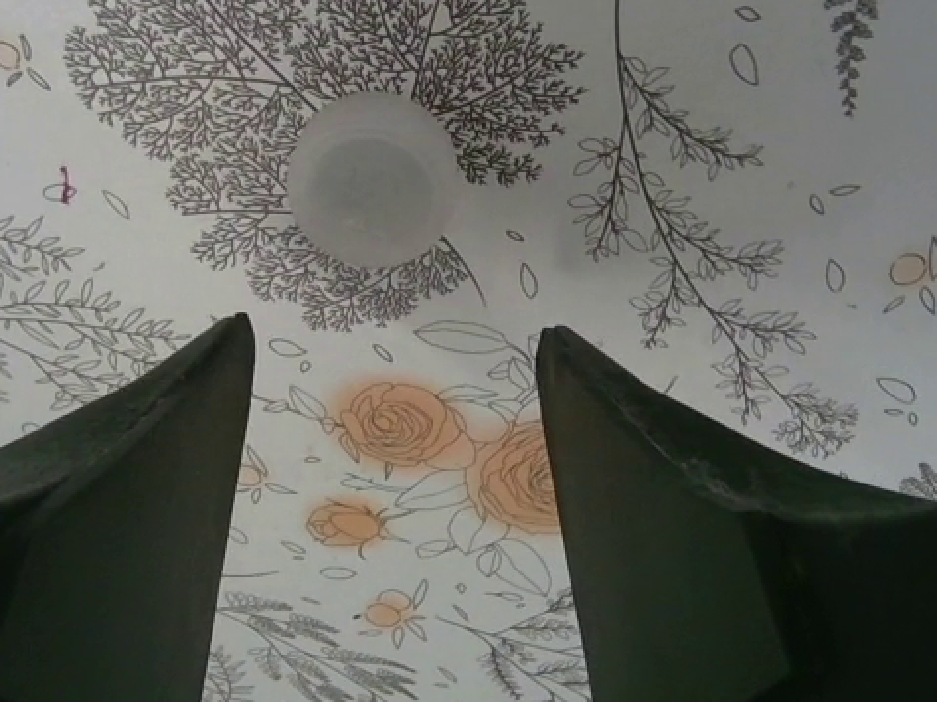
distance from fingertips to the small whitish plastic screw cap? Roughly is fine.
3 cm
